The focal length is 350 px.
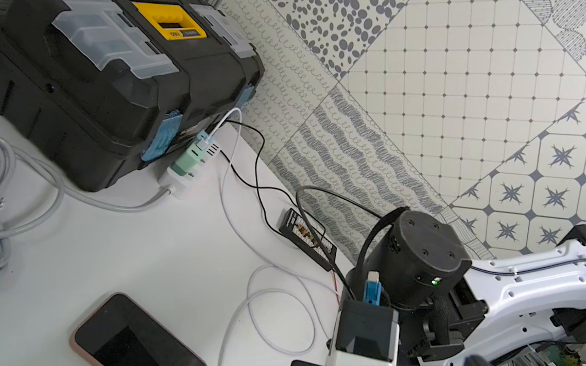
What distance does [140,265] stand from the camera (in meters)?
0.502

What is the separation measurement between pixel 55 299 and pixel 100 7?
0.342 m

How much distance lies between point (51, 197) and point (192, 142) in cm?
20.7

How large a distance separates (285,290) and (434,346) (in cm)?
37.1

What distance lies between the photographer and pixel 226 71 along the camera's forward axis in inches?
24.41

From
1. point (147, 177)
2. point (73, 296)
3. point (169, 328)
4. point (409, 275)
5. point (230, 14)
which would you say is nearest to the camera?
point (409, 275)

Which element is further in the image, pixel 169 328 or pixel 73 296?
pixel 169 328

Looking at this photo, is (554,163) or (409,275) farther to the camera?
(554,163)

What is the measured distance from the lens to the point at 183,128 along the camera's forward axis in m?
0.565

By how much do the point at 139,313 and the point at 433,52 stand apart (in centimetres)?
65.6

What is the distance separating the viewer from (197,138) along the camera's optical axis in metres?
0.628

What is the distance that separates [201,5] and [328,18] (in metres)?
0.262

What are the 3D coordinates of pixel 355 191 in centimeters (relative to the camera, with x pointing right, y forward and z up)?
(15.6, 83.2, -1.8)

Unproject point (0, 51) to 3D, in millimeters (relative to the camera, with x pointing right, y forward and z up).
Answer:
(-344, 455, 147)

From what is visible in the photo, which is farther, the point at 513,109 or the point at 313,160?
the point at 313,160

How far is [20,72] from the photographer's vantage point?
457mm

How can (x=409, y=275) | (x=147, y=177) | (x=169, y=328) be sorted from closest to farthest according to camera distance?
1. (x=409, y=275)
2. (x=169, y=328)
3. (x=147, y=177)

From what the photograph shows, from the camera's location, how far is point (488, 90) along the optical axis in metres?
0.650

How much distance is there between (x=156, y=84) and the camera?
461mm

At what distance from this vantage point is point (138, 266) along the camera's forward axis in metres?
0.501

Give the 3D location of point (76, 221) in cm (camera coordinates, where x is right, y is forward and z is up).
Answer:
(-27.7, 48.8, -4.7)

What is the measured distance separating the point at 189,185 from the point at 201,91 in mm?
155

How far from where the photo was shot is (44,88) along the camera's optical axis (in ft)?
1.489
